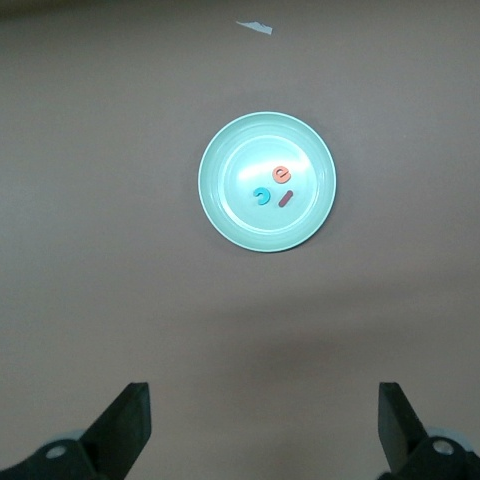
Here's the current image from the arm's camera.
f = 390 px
Input: Compute the left/right, up/down and forward/back components of the move to the green plate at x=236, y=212, in the hand frame. In meters, please. Return JSON. Count right and up and forward as positive.
Output: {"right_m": -0.07, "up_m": 0.07, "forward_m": 0.42}
